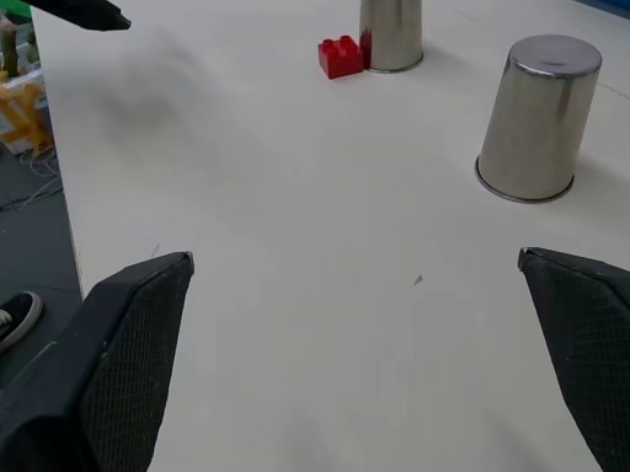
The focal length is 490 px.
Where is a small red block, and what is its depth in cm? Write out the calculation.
Pixel: (341, 57)
Opposite edges: (321, 61), (361, 51)
Apparent size = √((361 − 321)² + (61 − 51)²) = 41 px
True size ≈ 3.6 cm
Depth = focal length × true size / apparent size = 490 × 3.6 / 41 = 43.0 cm
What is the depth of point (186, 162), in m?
0.364
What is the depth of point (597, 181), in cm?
30.5
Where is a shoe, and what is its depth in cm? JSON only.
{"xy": [15, 317], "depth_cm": 115.2}
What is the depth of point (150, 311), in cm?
7.9
